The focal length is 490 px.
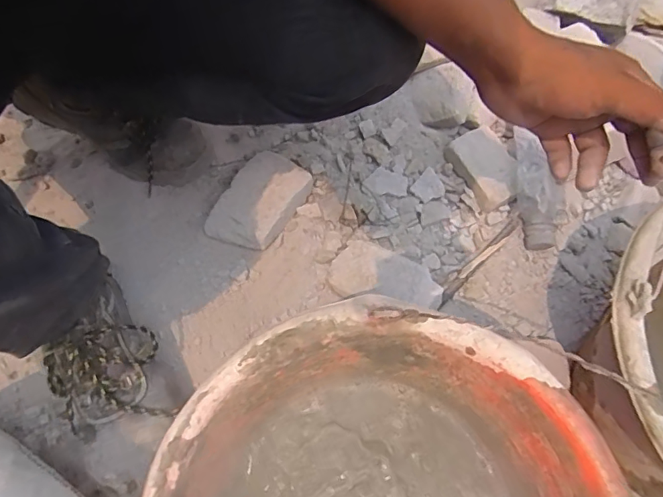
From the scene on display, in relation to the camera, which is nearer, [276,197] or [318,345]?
[318,345]

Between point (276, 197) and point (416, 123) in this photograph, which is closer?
point (276, 197)

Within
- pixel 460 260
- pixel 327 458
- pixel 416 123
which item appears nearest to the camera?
pixel 327 458

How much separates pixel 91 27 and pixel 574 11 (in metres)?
0.612

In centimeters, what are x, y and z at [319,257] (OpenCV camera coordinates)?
(-1.5, 1.1, 58.1)

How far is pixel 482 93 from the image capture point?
0.363 metres

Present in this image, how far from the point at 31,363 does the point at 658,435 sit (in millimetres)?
568

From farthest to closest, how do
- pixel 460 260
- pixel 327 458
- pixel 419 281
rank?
pixel 460 260
pixel 419 281
pixel 327 458

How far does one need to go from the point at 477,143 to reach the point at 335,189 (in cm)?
18.2

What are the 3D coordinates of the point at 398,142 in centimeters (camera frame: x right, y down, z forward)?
(8.7, -14.0, 65.6)

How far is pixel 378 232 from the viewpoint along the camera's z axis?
60.8 centimetres

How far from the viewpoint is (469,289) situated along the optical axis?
58.0cm

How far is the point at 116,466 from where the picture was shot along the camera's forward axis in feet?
1.391

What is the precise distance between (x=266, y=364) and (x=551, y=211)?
1.425 ft

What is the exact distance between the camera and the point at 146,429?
0.434m

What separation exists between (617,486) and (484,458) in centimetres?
11.5

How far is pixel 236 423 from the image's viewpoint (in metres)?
0.363

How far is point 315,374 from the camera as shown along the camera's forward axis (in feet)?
1.284

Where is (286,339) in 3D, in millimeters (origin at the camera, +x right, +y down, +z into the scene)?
(-31, 63, 337)

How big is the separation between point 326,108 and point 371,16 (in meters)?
0.078

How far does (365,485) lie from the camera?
0.386 meters

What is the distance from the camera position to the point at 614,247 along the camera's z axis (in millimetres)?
615
